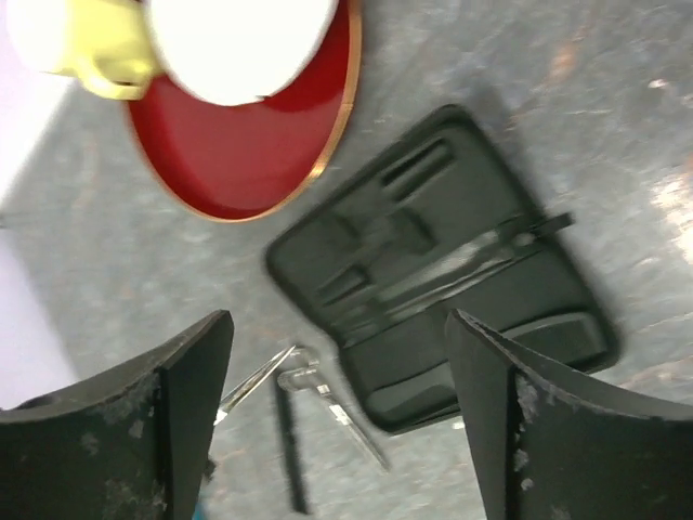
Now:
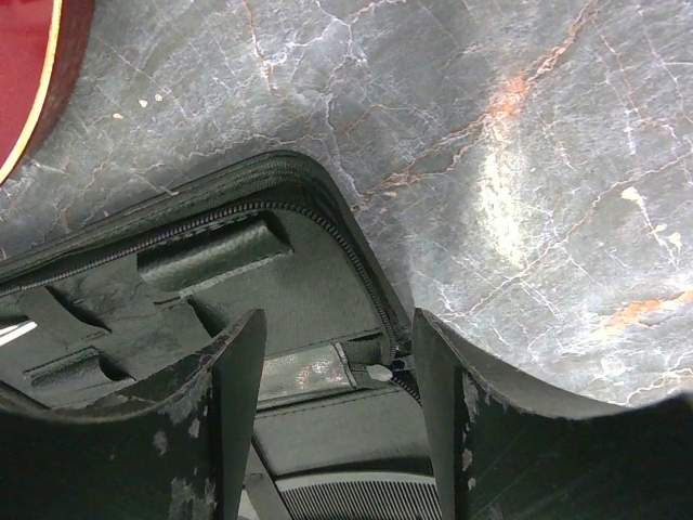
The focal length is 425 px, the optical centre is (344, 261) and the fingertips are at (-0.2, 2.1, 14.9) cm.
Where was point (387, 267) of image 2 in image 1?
[518, 172]
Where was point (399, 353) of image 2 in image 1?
[533, 227]
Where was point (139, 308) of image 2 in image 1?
[379, 221]
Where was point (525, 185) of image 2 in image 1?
[587, 100]
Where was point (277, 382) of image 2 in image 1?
[455, 272]
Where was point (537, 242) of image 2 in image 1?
[606, 131]
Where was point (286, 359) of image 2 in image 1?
[460, 249]
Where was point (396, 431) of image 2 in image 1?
[544, 289]
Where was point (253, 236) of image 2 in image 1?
[435, 155]
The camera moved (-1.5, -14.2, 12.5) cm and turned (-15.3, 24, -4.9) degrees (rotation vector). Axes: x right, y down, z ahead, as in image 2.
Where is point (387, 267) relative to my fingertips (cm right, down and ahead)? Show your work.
Match in image 1: (518, 172)
Lens distortion: small
With the camera's turn undone = (518, 172) rotated by (15.3, -24, 4.9) degrees = (349, 64)
Disparity in y = 64 - 267 = -203 px
Pixels from centre = 64 - 261 = -197 px
Depth = (focal length * move down - pixels from centre * move ahead) / disparity = (425 * (-14.2) - (-197) * 12.5) / (-203) = (-6035 - (-2462.5)) / (-203) = -3572.5 / (-203) = 17.6 cm
Right of the camera = (x - centre x) * depth / focal length = (387 - 344) * 17.6 / 425 = 1.8 cm
Down from the camera = (y - centre y) * depth / focal length = (267 - 261) * 17.6 / 425 = 0.2 cm
From the fingertips = (right, down, depth) - fingertips = (1.8, 0.2, 17.6) - (-0.2, 2.1, 14.9) = (2.0, -1.9, 2.7) cm
If I closed now, would that point be between the fingertips? no
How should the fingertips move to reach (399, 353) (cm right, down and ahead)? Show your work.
Match in image 1: (533, 227)
Lens distortion: small
With the camera's turn undone = (533, 227) rotated by (15.3, -24, 4.9) degrees = (354, 123)
Disparity in y = 123 - 353 = -230 px
Pixels from centre = 123 - 261 = -138 px
Depth = (focal length * move down - pixels from centre * move ahead) / disparity = (425 * (-14.2) - (-138) * 12.5) / (-230) = (-6035 - (-1725)) / (-230) = -4310 / (-230) = 18.7 cm
Right of the camera = (x - centre x) * depth / focal length = (399 - 344) * 18.7 / 425 = 2.4 cm
Down from the camera = (y - centre y) * depth / focal length = (353 - 261) * 18.7 / 425 = 4.0 cm
From the fingertips = (right, down, depth) - fingertips = (2.4, 4.0, 18.7) - (-0.2, 2.1, 14.9) = (2.6, 1.9, 3.8) cm
If I closed now, would that point be between the fingertips? no
